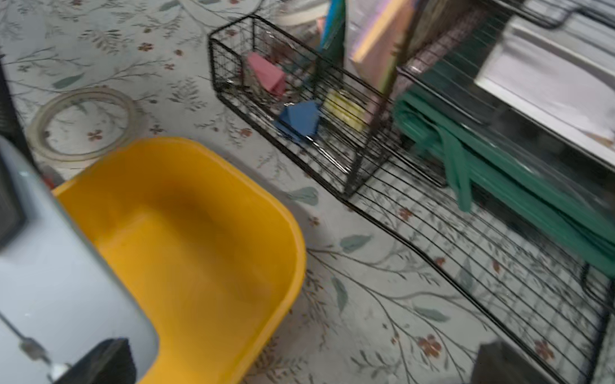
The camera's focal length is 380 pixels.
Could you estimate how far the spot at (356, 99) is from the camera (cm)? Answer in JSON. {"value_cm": 38.3}
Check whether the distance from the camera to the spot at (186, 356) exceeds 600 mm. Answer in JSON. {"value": false}
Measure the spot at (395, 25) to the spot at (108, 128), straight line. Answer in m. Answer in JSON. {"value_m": 0.279}
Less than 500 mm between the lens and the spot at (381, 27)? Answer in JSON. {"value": true}
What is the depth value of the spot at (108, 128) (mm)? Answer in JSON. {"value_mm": 362}
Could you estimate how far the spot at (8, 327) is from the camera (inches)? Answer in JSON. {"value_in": 5.0}
